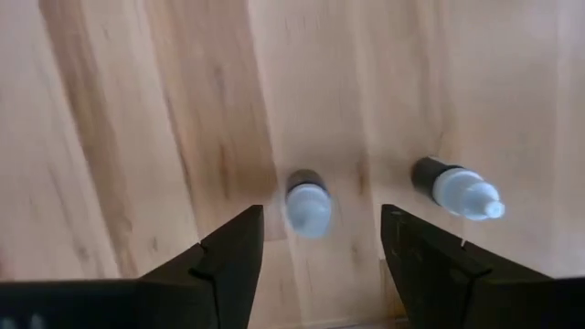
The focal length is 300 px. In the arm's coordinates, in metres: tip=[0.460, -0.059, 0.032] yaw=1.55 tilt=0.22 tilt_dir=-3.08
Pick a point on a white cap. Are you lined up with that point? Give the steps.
White cap: at (308, 207)
Where the gripper would land: (325, 215)
Offset right in the picture ≈ -0.006 m
Offset up in the picture ≈ 0.004 m
Picture right, in the arm's axes = (cos(yaw), sin(yaw)) = (cos(1.55), sin(1.55)) = (0.021, 1.000)
Picture up, in the arm's axes = (-sin(yaw), cos(yaw)) = (-1.000, 0.021)
Move = offset right × picture right + offset up × picture up = -0.006 × (0.021, 1.000) + 0.004 × (-1.000, 0.021) = (-0.004, -0.006) m
Target = tip + move = (0.460, -0.059) + (-0.004, -0.006) = (0.456, -0.065) m
Distance to move = √((-0.004)² + (-0.006)²) = 0.007 m
Lined up (within 0.02 m)? 0.007 < 0.02, so yes
